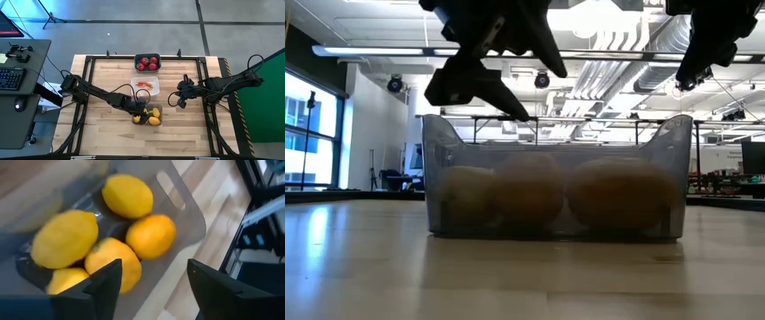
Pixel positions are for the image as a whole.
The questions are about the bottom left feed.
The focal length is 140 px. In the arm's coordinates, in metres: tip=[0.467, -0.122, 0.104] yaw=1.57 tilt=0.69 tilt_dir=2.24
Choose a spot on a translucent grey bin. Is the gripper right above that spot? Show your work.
Translucent grey bin: at (180, 209)
Spot straight below the gripper: (126, 261)
Error right in the picture ≈ 0.143 m
Error up in the picture ≈ 0.091 m
Picture right, in the arm's axes = (cos(yaw), sin(yaw)) = (cos(1.57), sin(1.57)) = (0.001, 1.000)
Picture up, in the arm's axes = (-sin(yaw), cos(yaw)) = (-1.000, 0.001)
Move = error right * picture right + error up * picture up = 0.143 * (0.001, 1.000) + 0.091 * (-1.000, 0.001) = (-0.091, 0.143) m
Target = tip + move = (0.467, -0.122) + (-0.091, 0.143) = (0.376, 0.021) m
Length of the move = sqrt((-0.091)^2 + 0.143^2) = 0.169 m
Lined up (within 0.02 m)? 0.169 >= 0.02, so no
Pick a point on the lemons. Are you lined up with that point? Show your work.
Lemons: at (128, 194)
Spot straight below the gripper: (126, 261)
Error right in the picture ≈ 0.007 m
Error up in the picture ≈ 0.077 m
Picture right, in the arm's axes = (cos(yaw), sin(yaw)) = (cos(1.57), sin(1.57)) = (0.001, 1.000)
Picture up, in the arm's axes = (-sin(yaw), cos(yaw)) = (-1.000, 0.001)
Move = error right * picture right + error up * picture up = 0.007 * (0.001, 1.000) + 0.077 * (-1.000, 0.001) = (-0.077, 0.007) m
Target = tip + move = (0.467, -0.122) + (-0.077, 0.007) = (0.390, -0.115) m
Length of the move = sqrt((-0.077)^2 + 0.007^2) = 0.077 m
Lined up (within 0.02 m)? 0.077 >= 0.02, so no
